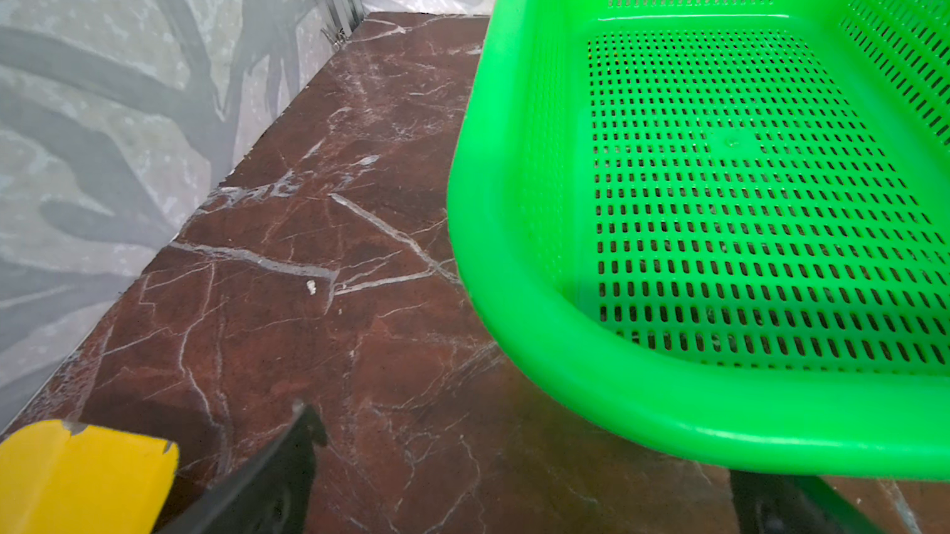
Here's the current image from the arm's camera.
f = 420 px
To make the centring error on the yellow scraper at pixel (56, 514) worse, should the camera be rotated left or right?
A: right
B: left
A: right

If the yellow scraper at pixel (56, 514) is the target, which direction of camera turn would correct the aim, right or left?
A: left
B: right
A: left

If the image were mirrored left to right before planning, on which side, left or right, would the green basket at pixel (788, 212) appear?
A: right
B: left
B: left

